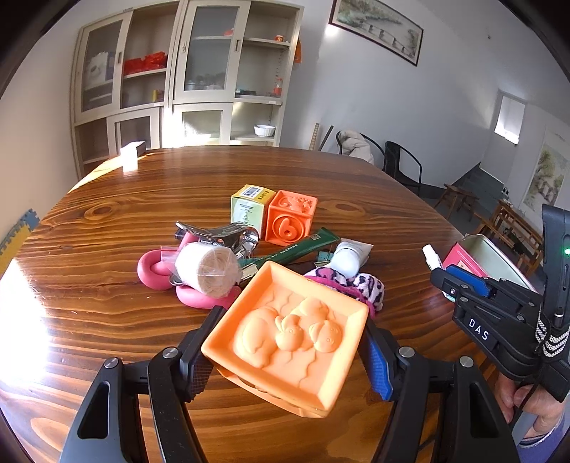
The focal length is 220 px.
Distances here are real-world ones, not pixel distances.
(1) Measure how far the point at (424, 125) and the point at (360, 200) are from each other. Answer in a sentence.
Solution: The distance of the point at (424, 125) from the point at (360, 200) is about 2.84 metres.
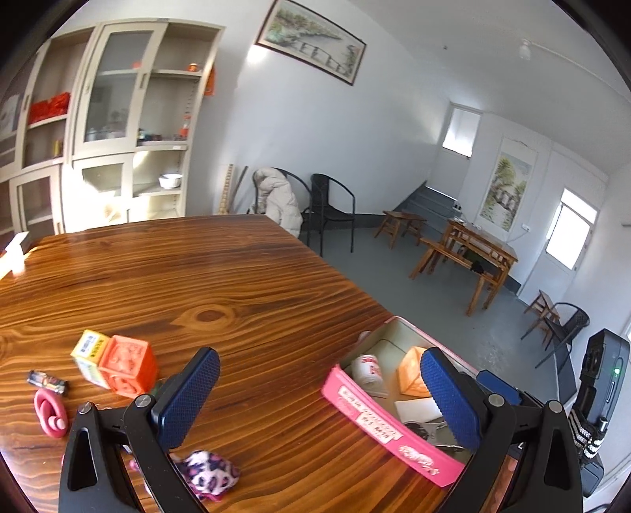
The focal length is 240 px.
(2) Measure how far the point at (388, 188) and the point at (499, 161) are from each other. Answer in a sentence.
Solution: The distance of the point at (388, 188) from the point at (499, 161) is about 2.30 metres.
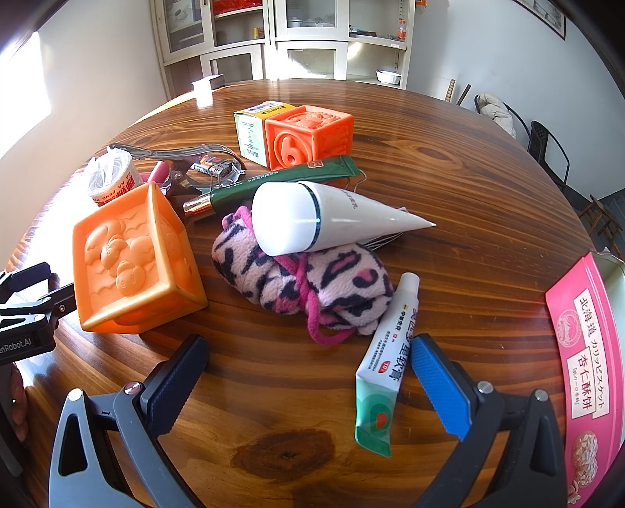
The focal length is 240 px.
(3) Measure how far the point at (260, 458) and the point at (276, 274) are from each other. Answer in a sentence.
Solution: The distance of the point at (260, 458) from the point at (276, 274) is about 0.09 metres.
